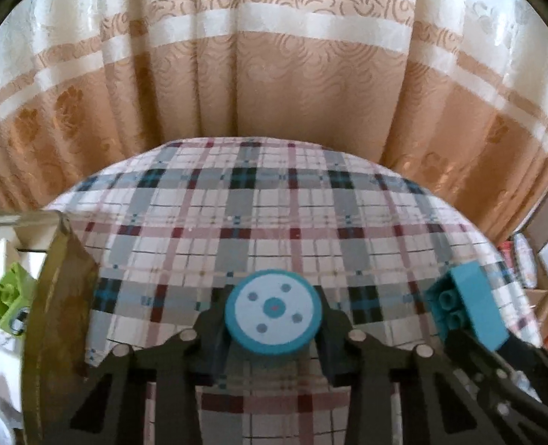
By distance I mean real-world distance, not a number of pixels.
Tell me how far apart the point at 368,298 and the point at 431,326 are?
52mm

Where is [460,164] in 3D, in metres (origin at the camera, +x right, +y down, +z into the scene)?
(0.377, -0.124, 0.340)

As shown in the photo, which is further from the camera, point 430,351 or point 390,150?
point 390,150

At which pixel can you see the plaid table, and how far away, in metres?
(249, 218), 0.162 metres

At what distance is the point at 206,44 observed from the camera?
7.25 inches

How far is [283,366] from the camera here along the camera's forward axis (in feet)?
0.327

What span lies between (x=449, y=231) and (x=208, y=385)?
8.20 inches

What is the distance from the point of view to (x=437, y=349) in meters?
0.101

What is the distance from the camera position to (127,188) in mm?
170

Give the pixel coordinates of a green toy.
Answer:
(11, 301)

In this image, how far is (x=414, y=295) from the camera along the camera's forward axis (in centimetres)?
12.7

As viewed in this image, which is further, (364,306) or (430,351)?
(364,306)

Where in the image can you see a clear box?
(60, 297)

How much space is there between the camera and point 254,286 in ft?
0.293

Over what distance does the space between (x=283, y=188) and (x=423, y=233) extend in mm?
121

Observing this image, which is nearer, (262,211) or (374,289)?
(374,289)

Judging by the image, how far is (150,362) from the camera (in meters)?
0.062

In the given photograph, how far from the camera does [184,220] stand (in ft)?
0.515

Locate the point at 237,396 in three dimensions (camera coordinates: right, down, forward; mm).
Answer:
(-18, 84, 87)

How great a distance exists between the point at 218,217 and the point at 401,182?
0.558 ft

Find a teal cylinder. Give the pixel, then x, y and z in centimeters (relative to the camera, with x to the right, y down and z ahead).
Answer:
(274, 312), at (0.0, 3.4, 8.2)
